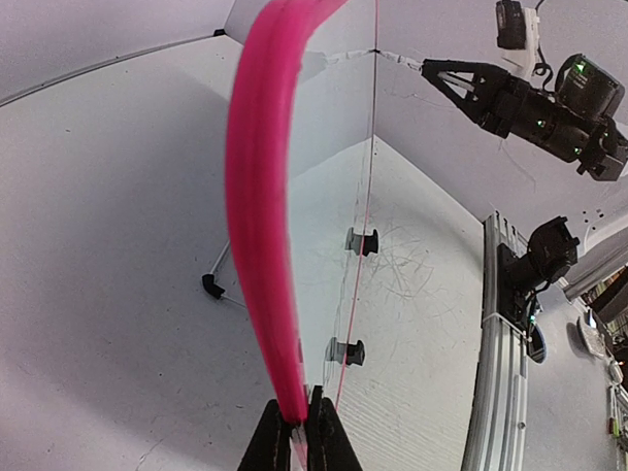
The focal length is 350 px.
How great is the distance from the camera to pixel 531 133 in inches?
12.67

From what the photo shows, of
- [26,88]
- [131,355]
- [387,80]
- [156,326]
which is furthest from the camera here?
[387,80]

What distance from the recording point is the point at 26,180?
10.74 inches

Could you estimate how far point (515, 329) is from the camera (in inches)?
19.66

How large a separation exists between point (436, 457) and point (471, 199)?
0.549 m

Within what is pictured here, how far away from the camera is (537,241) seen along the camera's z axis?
50.8 cm

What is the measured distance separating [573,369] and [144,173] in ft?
2.746

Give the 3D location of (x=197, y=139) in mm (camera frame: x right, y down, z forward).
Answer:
(-152, -126, 432)

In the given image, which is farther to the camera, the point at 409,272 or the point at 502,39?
the point at 409,272

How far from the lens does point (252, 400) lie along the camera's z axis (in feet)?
0.893

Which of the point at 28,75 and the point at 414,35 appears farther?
the point at 414,35

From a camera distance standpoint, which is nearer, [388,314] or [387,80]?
[388,314]

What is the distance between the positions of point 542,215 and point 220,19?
2.758ft

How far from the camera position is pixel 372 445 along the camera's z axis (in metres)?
0.294

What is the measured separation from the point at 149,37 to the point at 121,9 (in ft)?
0.354

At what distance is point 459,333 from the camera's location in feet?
1.481

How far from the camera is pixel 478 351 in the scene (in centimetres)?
45.0

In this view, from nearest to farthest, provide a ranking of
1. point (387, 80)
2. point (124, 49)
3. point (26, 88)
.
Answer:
point (26, 88) < point (124, 49) < point (387, 80)

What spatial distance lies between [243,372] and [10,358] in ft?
0.651

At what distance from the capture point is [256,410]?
0.879 feet

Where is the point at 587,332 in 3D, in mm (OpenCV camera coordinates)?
(654, 232, 642)

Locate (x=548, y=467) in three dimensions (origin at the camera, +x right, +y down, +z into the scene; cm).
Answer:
(35.8, 35.1, 36.9)

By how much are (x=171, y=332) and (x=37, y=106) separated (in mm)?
341
